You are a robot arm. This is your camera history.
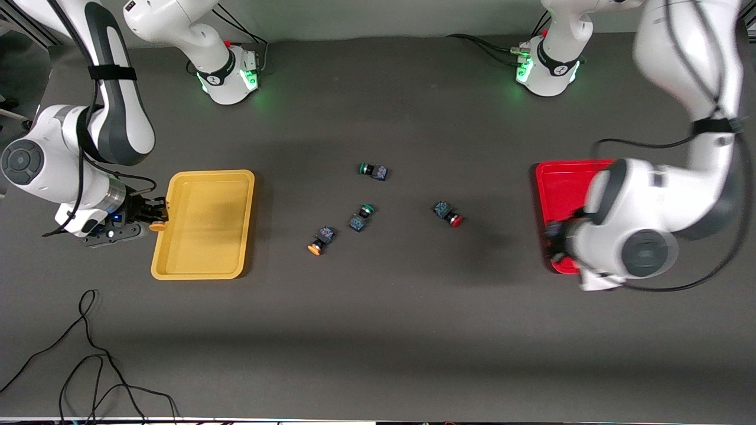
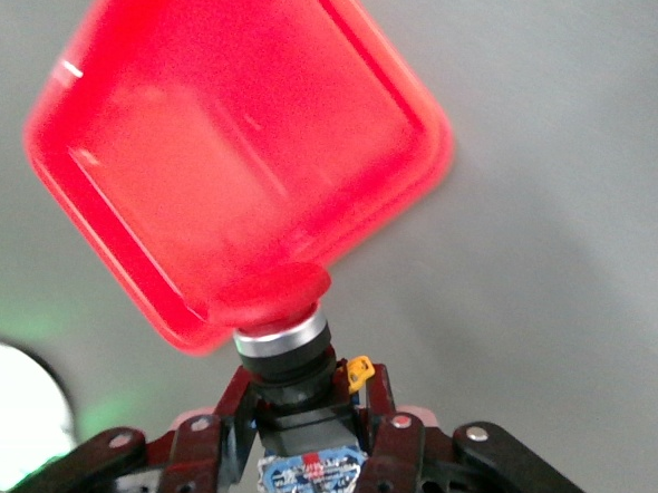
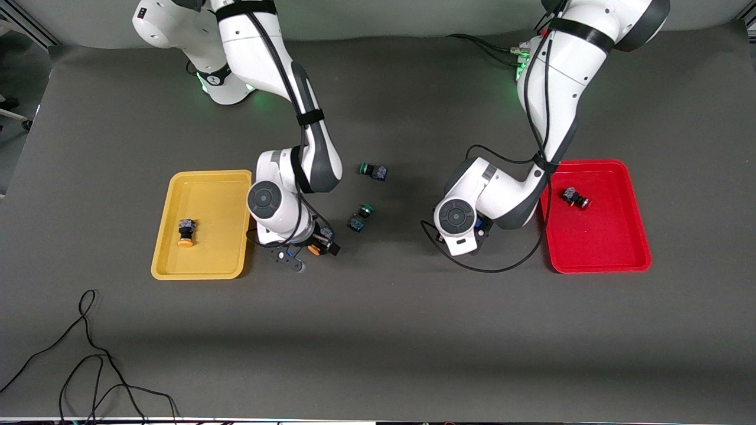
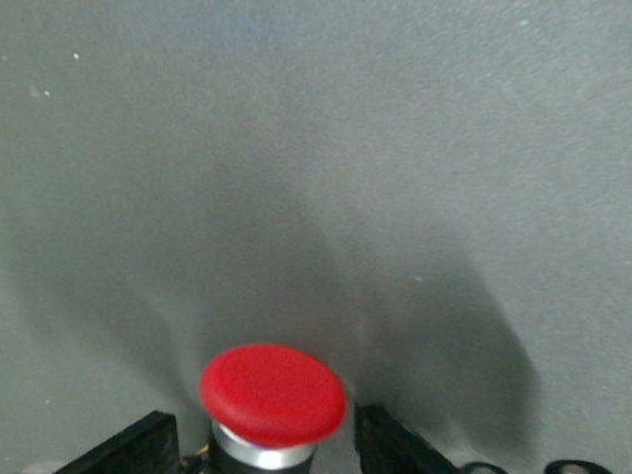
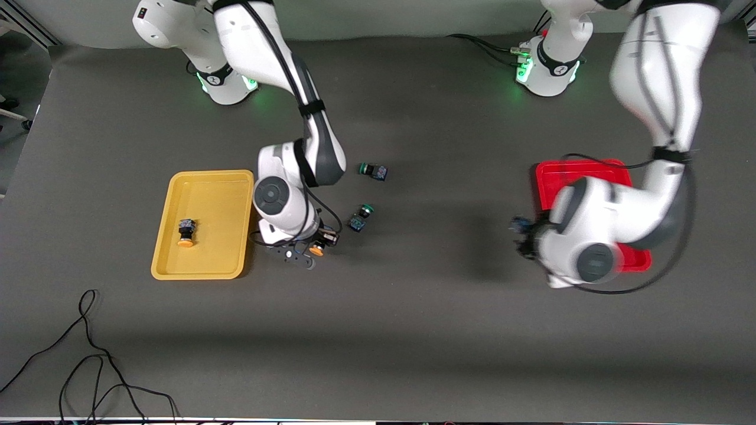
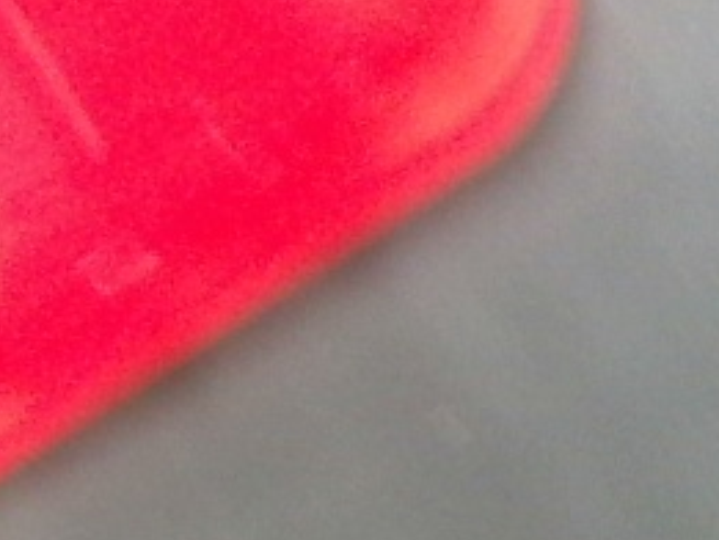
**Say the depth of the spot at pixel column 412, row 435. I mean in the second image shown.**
11.1 cm

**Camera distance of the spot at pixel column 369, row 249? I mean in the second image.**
34.6 cm

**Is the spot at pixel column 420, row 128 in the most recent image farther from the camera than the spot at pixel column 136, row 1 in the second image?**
No

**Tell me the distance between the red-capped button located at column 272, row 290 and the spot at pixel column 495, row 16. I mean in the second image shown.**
23.8 cm

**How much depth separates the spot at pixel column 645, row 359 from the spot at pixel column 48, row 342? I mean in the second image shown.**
26.9 cm

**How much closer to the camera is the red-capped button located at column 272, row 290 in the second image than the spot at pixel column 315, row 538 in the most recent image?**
14.1 cm

